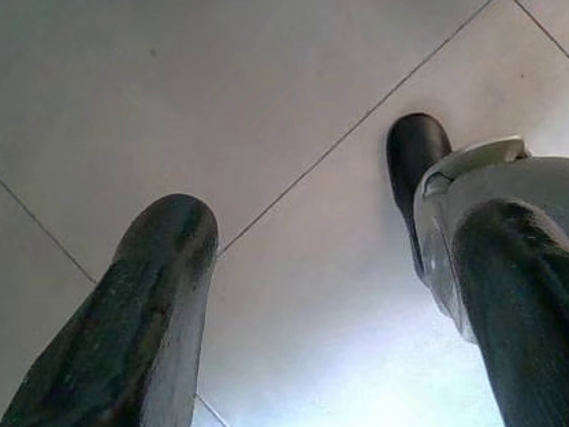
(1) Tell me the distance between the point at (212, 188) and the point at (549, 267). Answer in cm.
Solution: 57.5cm.
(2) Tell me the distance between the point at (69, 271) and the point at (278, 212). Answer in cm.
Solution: 26.7cm.
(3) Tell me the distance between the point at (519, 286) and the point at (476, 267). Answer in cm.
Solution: 1.6cm.
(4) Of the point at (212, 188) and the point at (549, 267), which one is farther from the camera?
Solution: The point at (212, 188).
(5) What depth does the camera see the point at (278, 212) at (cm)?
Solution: 63.1cm.
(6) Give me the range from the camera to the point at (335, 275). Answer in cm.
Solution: 63.4cm.
